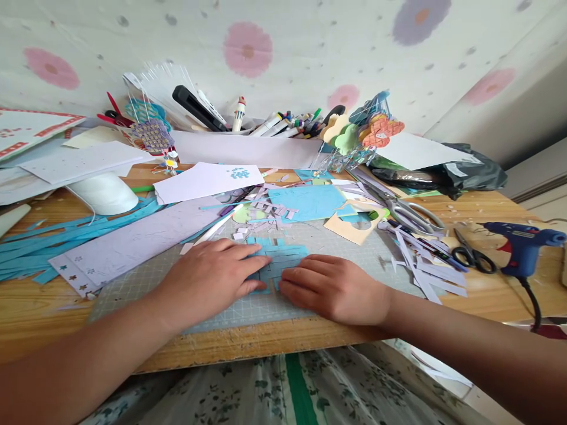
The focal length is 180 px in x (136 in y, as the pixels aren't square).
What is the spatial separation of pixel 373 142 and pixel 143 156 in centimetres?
38.9

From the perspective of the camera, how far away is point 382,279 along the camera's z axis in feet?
0.927

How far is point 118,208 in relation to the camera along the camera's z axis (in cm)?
27.1

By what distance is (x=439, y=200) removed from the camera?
47.1 centimetres

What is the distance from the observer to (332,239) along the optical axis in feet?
1.037

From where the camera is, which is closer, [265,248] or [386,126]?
[265,248]

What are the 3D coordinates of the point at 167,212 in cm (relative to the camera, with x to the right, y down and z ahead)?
(-18.8, -0.1, 28.9)

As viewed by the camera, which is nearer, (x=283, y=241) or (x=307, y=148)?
(x=283, y=241)

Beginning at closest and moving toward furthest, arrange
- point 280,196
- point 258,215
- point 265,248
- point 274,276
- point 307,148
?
point 274,276, point 265,248, point 258,215, point 280,196, point 307,148

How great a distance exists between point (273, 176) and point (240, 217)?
0.172m

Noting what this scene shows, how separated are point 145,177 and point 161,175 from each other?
0.033 meters

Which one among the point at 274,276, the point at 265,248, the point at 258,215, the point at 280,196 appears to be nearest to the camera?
the point at 274,276

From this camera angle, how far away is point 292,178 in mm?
437

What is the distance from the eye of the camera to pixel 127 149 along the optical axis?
25.0cm

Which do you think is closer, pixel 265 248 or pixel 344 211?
pixel 265 248

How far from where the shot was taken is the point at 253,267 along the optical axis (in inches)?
8.35

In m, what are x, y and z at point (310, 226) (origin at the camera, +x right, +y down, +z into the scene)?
(0.048, 0.033, 0.331)

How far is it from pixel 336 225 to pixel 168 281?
0.268 metres

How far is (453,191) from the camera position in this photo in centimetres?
42.3

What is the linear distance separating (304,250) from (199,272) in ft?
0.517

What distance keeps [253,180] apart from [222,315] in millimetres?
302

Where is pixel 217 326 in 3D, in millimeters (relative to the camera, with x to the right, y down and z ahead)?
(-73, 167, 203)

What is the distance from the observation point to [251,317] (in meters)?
0.214
